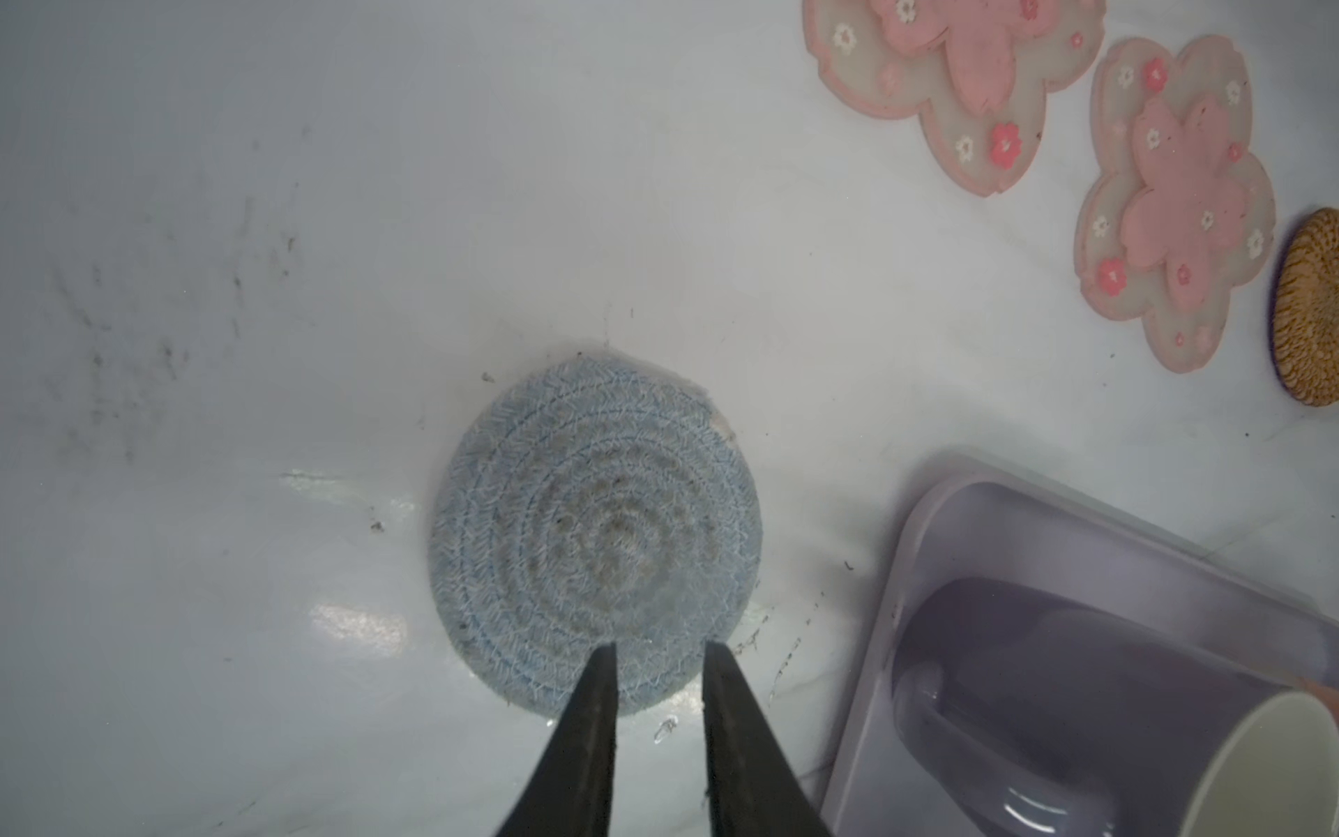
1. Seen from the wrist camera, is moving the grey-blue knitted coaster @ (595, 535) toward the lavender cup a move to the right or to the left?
right
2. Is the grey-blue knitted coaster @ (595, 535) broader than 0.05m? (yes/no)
yes
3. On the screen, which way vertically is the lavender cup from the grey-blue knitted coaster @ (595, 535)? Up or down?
down
